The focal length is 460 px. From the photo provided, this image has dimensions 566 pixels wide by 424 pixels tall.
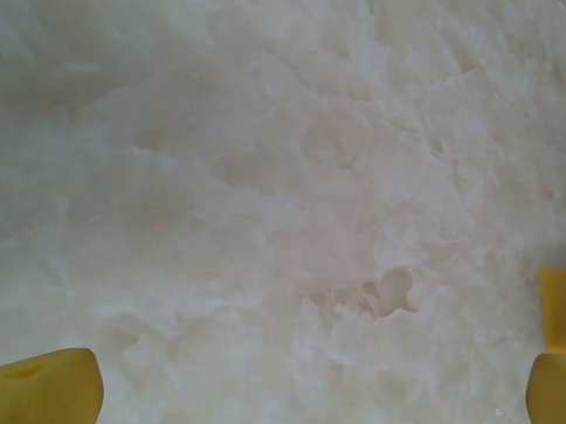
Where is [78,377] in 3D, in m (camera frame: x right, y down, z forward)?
(-0.039, 0.032, 0.090)

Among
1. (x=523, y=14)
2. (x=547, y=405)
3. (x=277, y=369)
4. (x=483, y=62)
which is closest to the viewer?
(x=547, y=405)

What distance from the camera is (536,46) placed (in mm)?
413

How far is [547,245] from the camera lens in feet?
1.219

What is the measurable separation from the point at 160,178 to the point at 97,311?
59 millimetres

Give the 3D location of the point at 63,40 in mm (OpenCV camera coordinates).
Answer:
(-86, -68, 185)

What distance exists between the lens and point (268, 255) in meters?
0.222

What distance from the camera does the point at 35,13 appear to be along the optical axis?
0.180 metres

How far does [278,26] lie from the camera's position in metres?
0.246

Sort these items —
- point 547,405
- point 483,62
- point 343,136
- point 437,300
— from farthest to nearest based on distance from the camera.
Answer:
point 483,62, point 437,300, point 343,136, point 547,405

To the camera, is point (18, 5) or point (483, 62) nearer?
point (18, 5)

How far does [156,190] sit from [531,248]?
0.301 metres

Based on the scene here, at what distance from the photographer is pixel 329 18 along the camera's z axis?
26.7cm

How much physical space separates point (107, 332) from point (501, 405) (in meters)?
0.265

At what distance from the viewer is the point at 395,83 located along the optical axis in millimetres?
292

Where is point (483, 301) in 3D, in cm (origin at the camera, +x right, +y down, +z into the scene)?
(13.9, 6.2, 31.1)

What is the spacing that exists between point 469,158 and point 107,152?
24.8cm

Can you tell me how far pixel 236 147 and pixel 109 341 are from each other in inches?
3.96

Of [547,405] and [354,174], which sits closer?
[547,405]

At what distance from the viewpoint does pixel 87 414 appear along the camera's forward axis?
93 mm

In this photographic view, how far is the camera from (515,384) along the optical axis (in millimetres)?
317

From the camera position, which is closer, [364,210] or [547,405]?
[547,405]

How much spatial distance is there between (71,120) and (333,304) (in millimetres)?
148
